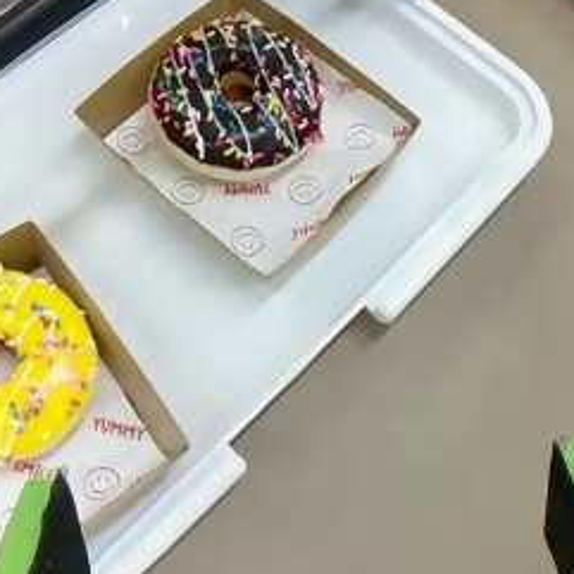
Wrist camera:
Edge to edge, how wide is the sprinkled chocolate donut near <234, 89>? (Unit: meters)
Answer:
approx. 0.09 m
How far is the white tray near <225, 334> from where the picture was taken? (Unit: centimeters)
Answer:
approx. 43 cm
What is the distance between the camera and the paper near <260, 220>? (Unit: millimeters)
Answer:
approx. 465 mm
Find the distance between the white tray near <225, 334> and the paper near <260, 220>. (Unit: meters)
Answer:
approx. 0.07 m
